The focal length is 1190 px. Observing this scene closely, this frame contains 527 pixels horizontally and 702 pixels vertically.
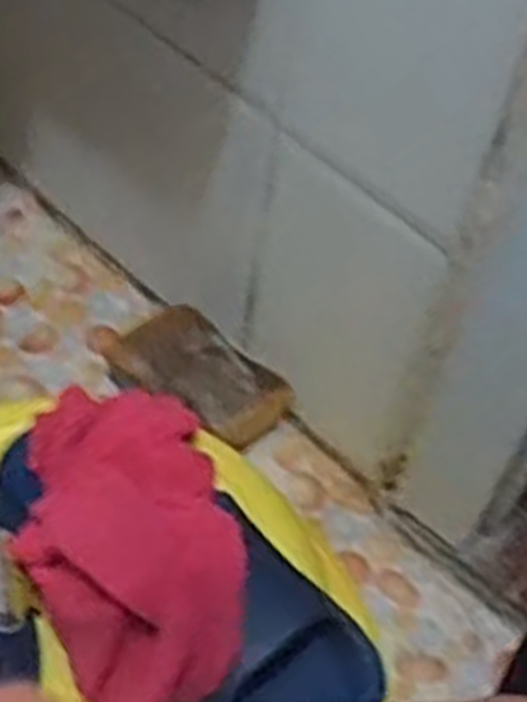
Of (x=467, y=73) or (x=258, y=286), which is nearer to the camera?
(x=467, y=73)

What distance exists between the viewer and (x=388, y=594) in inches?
36.65

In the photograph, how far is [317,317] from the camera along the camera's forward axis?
2.936 feet

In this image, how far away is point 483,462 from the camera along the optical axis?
0.850 m

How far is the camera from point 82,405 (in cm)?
74.8

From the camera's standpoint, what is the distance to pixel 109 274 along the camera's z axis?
1068mm

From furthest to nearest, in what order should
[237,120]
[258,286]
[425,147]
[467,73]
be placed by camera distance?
1. [258,286]
2. [237,120]
3. [425,147]
4. [467,73]

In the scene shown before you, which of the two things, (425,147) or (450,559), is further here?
(450,559)

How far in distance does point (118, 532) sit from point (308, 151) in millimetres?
300

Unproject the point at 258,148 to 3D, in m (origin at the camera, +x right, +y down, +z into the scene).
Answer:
(-0.004, -0.141, 0.829)

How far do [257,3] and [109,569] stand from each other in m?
0.366

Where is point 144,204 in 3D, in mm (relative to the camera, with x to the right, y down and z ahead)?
(-99, -122, 984)

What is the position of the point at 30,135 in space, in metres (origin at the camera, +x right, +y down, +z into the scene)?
(-0.207, -0.192, 1.044)

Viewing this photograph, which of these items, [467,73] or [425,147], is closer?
[467,73]

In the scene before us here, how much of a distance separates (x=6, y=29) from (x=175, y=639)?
1.872 feet

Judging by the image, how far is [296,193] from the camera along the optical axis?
0.829 m

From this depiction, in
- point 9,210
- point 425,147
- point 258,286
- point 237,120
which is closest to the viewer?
point 425,147

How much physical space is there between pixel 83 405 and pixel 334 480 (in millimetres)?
296

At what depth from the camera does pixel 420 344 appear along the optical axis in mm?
823

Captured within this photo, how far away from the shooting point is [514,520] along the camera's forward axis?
970 mm

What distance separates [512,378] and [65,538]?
305 millimetres

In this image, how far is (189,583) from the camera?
2.038 feet

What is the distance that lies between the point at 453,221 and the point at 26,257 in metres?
0.481
